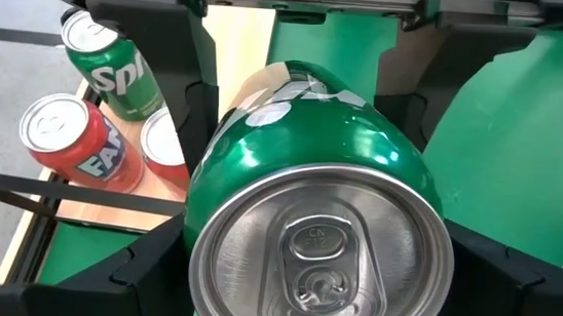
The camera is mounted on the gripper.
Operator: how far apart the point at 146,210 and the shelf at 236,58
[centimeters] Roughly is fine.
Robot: 29cm
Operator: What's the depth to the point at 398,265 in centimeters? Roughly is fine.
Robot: 8cm
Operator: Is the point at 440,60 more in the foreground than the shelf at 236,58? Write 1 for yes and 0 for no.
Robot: 1
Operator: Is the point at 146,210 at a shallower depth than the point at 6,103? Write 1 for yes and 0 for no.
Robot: 1
